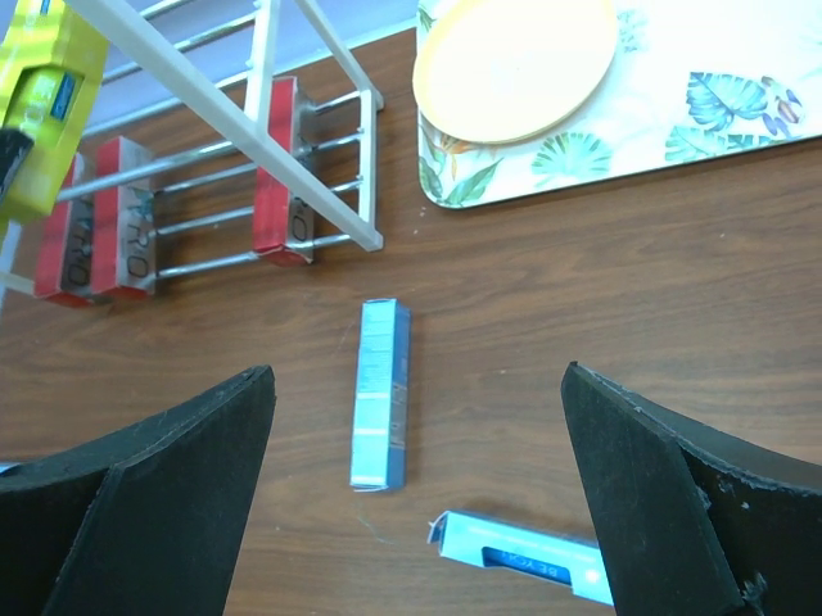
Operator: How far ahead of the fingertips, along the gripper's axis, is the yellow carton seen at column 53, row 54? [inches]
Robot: approximately 9.6 in
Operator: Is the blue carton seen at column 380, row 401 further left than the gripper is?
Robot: yes
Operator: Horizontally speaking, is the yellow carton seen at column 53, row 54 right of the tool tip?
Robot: no
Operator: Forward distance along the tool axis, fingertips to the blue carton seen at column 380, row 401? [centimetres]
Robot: approximately 13.4 cm
